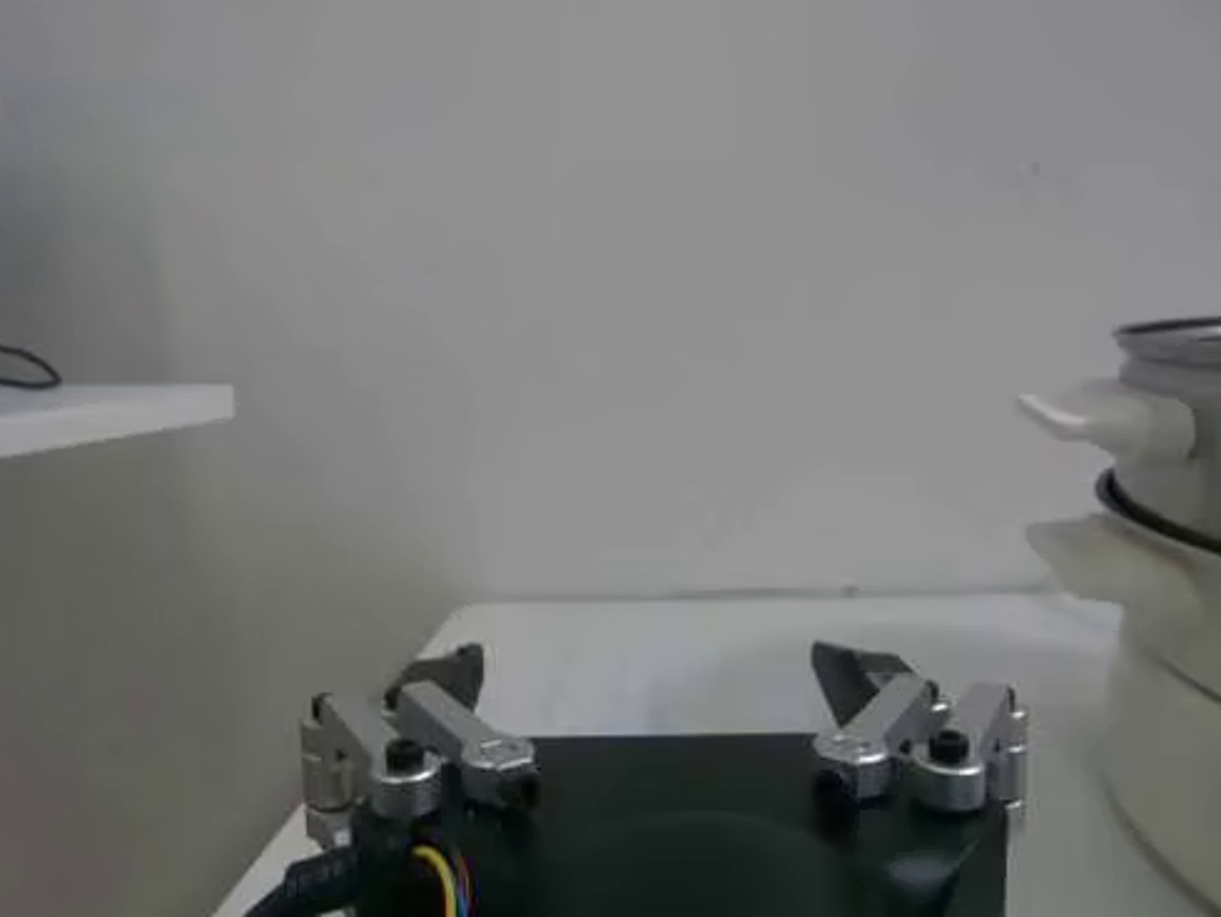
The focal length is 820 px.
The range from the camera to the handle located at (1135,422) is 30.6 cm.
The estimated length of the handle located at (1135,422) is 5.9 cm.
